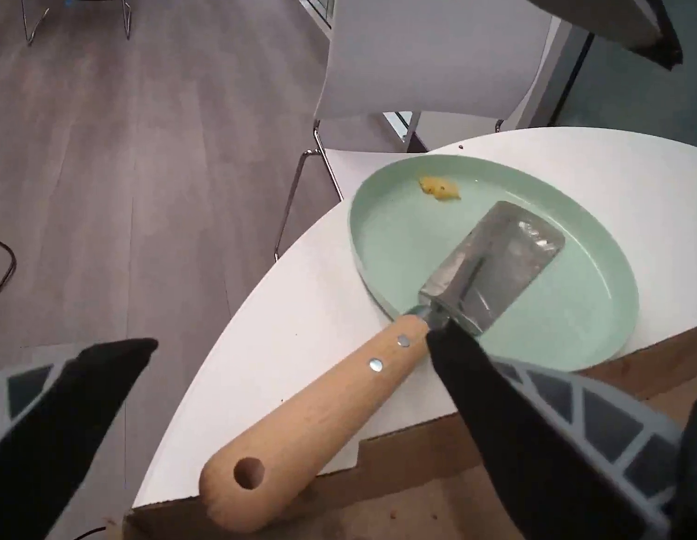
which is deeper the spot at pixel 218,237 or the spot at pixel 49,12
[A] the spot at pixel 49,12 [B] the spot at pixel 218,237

A

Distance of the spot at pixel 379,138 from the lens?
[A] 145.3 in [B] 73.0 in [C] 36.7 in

B

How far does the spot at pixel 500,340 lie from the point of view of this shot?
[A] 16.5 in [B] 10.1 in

B

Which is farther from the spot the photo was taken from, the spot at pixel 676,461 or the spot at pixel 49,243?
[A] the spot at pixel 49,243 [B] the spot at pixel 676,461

A

